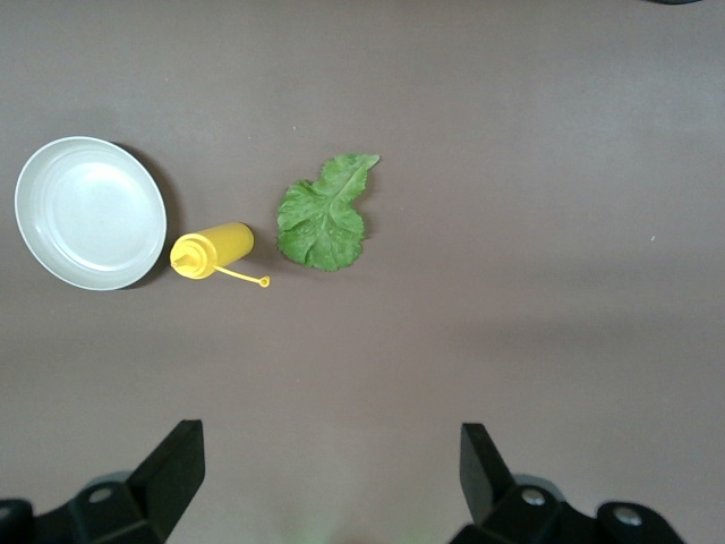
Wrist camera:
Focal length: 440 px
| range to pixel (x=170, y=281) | 603 mm |
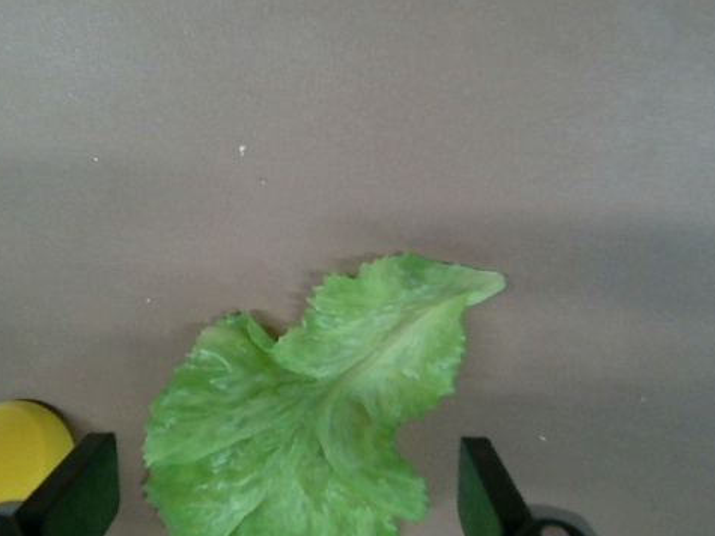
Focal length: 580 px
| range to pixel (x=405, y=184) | 226 mm |
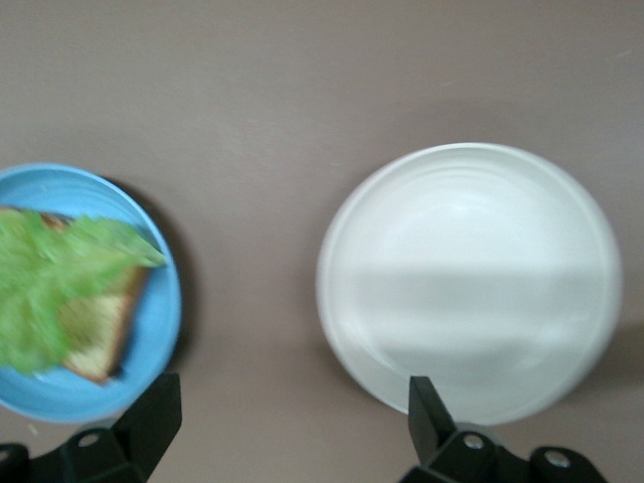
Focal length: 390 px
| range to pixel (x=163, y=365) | 295 mm |
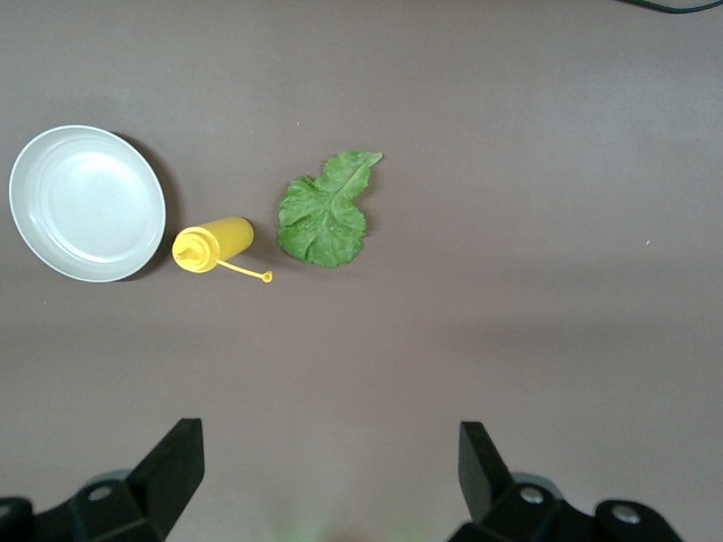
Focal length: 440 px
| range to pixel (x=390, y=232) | 577 mm |
